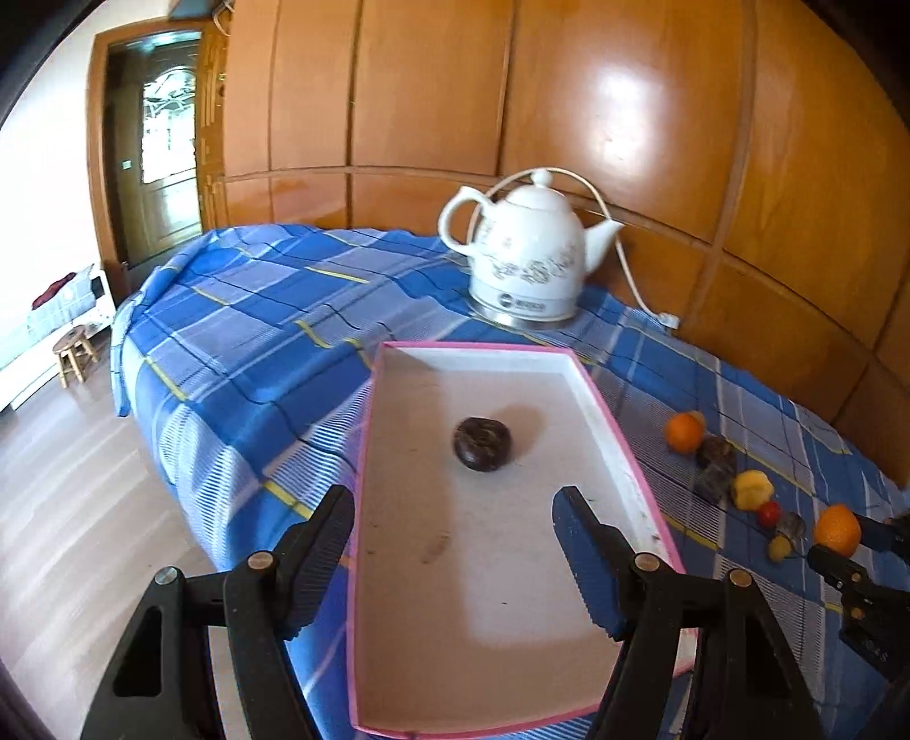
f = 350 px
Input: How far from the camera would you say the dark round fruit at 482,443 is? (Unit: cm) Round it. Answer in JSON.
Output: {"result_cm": 23}
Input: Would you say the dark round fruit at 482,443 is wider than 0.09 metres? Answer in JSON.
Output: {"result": false}
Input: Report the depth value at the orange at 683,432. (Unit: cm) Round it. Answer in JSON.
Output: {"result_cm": 26}
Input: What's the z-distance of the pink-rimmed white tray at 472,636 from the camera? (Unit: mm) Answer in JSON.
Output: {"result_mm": 156}
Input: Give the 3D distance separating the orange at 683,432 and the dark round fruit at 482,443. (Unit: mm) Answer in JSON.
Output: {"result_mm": 189}
